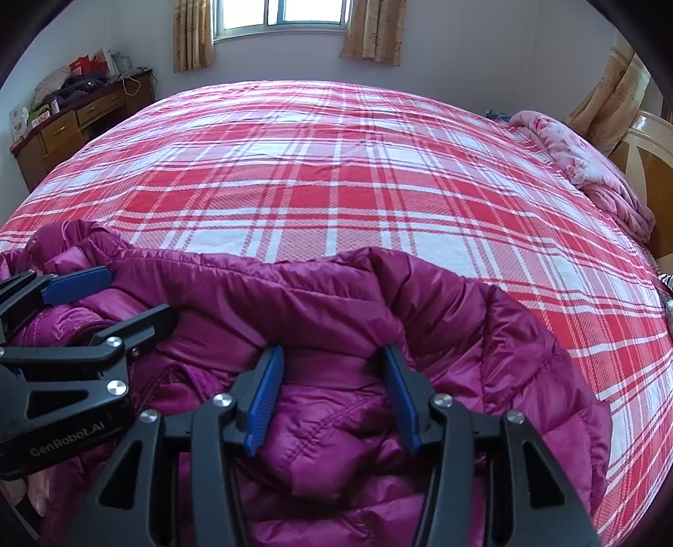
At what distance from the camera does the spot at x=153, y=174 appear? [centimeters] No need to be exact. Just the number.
22

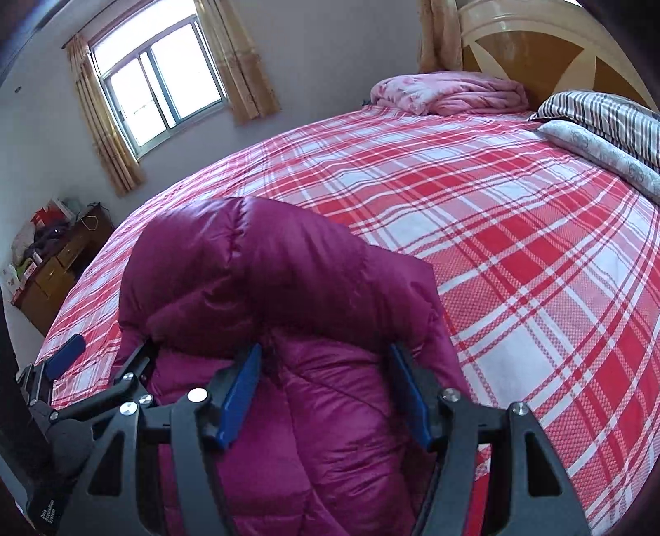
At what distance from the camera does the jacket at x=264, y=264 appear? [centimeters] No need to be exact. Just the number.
10

